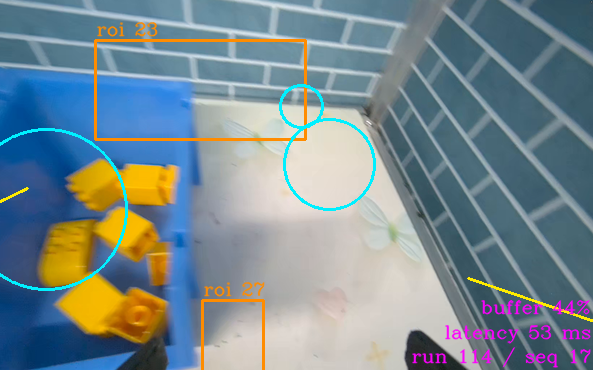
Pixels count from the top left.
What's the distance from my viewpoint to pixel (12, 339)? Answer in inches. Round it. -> 7
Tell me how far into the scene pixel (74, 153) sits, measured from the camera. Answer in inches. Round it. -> 10
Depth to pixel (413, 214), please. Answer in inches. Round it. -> 16
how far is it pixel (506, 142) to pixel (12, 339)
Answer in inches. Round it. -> 21
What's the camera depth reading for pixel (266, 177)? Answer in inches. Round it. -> 14
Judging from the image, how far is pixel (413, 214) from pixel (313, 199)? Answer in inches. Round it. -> 6
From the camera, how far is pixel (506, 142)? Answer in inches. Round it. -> 13
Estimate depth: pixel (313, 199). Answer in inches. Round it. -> 14
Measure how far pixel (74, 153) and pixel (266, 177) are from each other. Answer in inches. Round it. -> 9
